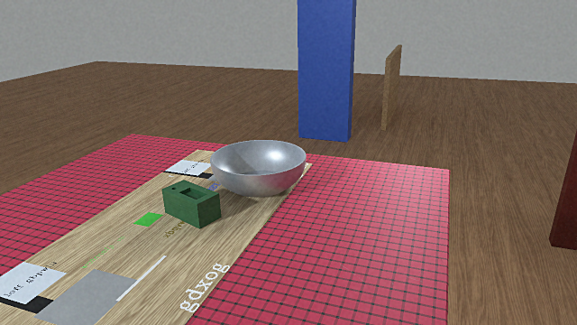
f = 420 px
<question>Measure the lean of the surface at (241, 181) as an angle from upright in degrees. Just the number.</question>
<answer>7</answer>
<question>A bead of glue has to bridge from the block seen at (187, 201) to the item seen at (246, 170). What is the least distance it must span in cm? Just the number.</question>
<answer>3.6</answer>
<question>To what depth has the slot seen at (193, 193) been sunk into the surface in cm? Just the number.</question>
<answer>0.6</answer>
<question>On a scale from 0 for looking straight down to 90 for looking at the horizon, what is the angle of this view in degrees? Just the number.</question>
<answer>67</answer>
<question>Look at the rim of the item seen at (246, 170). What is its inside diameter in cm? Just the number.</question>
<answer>14.1</answer>
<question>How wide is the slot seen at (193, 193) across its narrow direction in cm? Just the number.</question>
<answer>1.9</answer>
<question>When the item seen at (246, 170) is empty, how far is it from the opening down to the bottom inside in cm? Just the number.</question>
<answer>4.5</answer>
